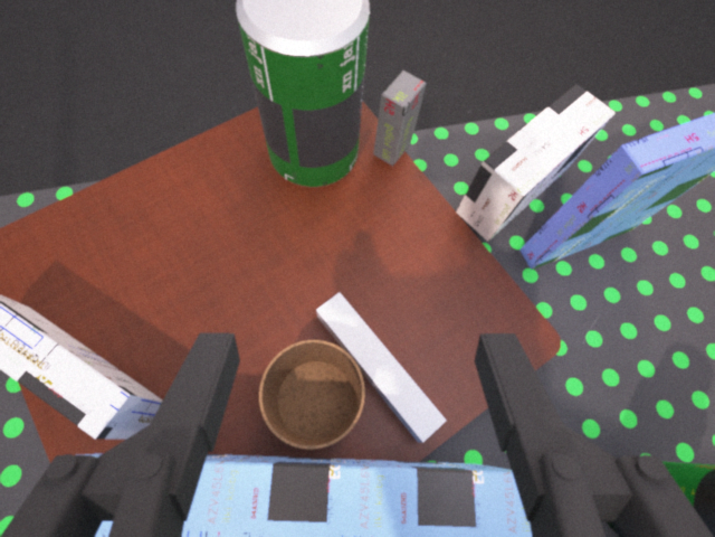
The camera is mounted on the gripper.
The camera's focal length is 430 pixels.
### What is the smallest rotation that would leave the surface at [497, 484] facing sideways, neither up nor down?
~90 degrees

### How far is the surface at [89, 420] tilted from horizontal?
~0 degrees

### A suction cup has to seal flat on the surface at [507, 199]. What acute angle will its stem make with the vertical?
~90 degrees

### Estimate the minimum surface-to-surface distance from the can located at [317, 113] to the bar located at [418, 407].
~8 cm

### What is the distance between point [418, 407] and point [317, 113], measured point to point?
~17 cm

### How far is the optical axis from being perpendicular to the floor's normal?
~68 degrees

